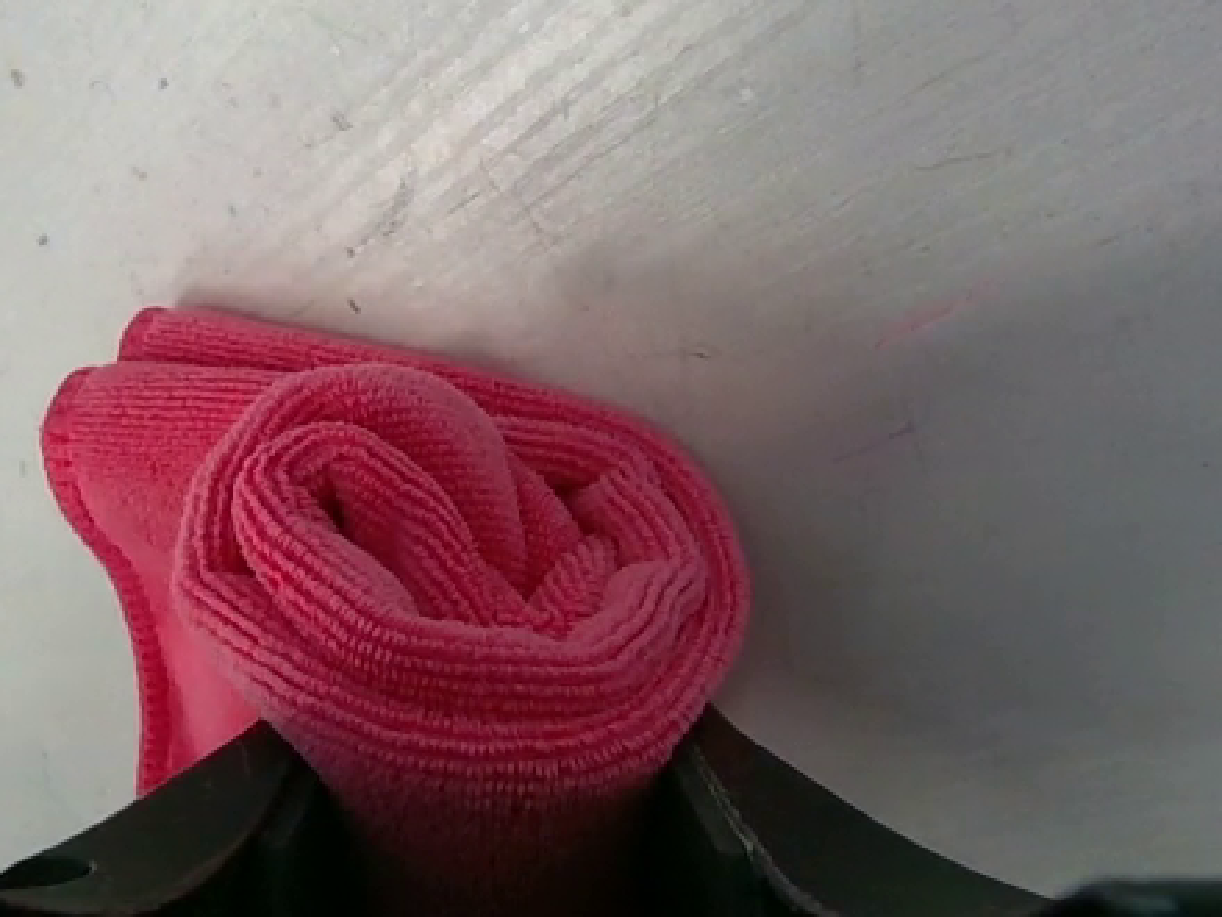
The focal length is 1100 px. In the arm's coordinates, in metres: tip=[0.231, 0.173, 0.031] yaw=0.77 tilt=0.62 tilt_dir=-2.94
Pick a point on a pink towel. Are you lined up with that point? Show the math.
Pink towel: pixel (467, 579)
Where the gripper would land if it went straight down: (582, 587)
Error right in the image: about 0.006 m, after correcting for the viewing angle (in raw pixels, the point is left of the landing spot)
Error up in the image: about 0.028 m
Image right, in the arm's axes = (cos(yaw), sin(yaw)) = (cos(0.77), sin(0.77)) = (0.718, 0.696)
Image up, in the arm's axes = (-sin(yaw), cos(yaw)) = (-0.696, 0.718)
Move = error right * image right + error up * image up = 0.006 * (0.718, 0.696) + 0.028 * (-0.696, 0.718) = (-0.015, 0.024) m
Goal = tip + move = (0.231, 0.173) + (-0.015, 0.024) = (0.216, 0.197) m
Length of the move = sqrt((-0.015)^2 + 0.024^2) = 0.028 m
Lined up (within 0.02 m)? 0.028 >= 0.02, so no
